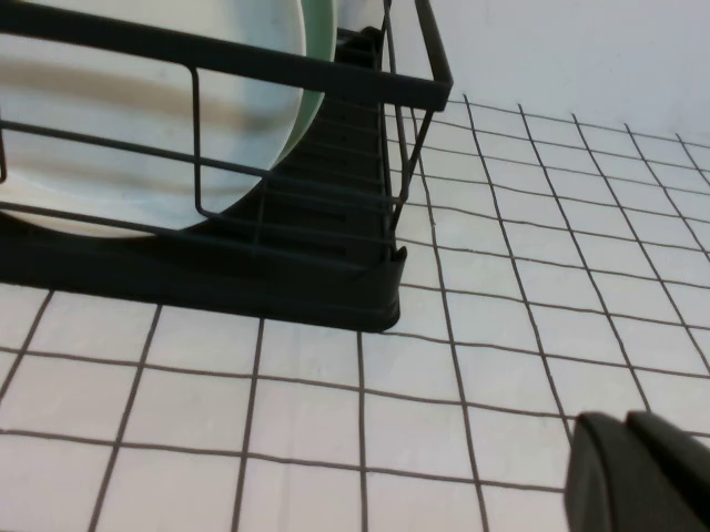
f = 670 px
### Which is closer: the spot at pixel (109,78), the spot at pixel (419,247)?
the spot at pixel (109,78)

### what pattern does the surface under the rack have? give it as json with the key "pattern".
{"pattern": "grid"}

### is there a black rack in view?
yes, there is

### Is the distance from the camera to the spot at pixel (307,94) smaller than the distance from the camera to the spot at pixel (66,488)? Yes or no?
No

### What is the depth value of the spot at pixel (73,514)?
Its depth is about 0.203 m.

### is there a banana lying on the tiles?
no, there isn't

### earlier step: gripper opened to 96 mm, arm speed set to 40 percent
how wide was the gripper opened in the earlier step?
96 mm

### Tell me the distance from the viewpoint to the point at (145,122).
About 0.264 m from the camera.

